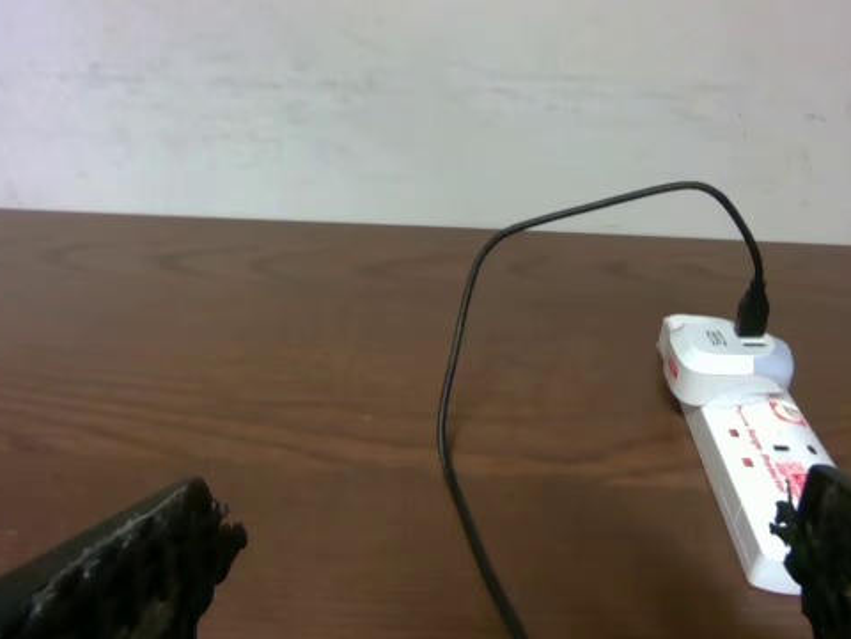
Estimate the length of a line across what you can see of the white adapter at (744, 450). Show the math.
Real size ≈ 6.6 cm
Edge pixels: (704, 467), (809, 424)
Apparent size = √((809 - 704)² + (467 - 424)²) = 113 px
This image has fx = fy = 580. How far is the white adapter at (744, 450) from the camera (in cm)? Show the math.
Depth = focal length · real size / apparent size = 580 · 6.6 / 113 = 33.9 cm
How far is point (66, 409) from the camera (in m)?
0.36
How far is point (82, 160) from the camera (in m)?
0.60
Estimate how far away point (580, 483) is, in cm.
31.5
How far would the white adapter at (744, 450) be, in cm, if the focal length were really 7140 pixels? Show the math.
Depth = focal length · real size / apparent size = 7140 · 6.6 / 113 = 417.0 cm
